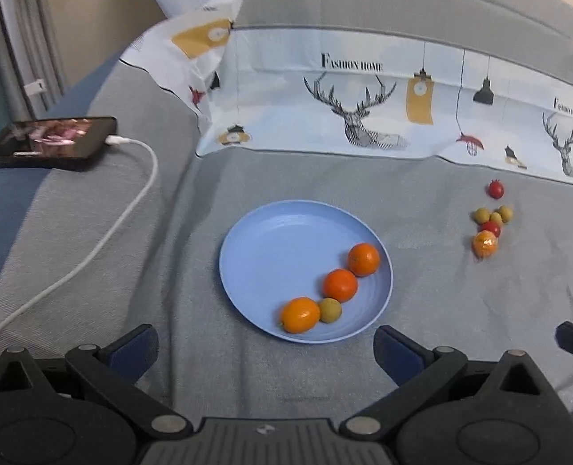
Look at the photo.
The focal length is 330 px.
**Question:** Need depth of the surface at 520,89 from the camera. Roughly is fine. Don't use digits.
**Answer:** Fifty-eight centimetres.

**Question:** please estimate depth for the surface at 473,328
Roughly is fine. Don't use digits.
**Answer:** Thirty-four centimetres.

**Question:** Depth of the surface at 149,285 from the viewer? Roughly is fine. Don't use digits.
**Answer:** Thirty-five centimetres.

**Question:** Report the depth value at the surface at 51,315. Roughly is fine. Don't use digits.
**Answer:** Seventeen centimetres.

